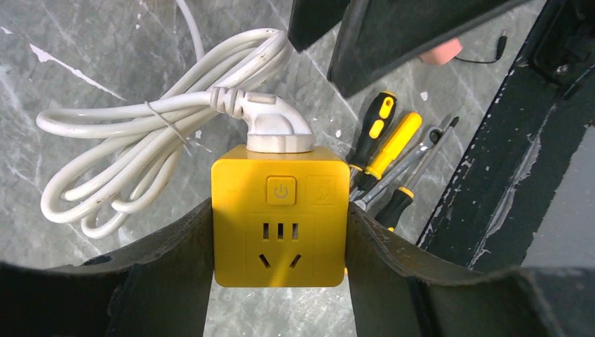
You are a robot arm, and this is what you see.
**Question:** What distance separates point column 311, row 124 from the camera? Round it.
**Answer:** 32 cm.

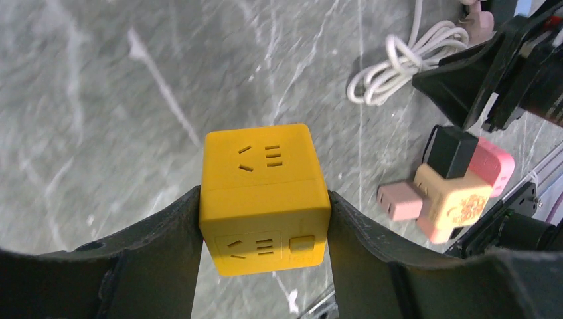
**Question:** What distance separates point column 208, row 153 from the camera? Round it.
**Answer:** 15 cm.

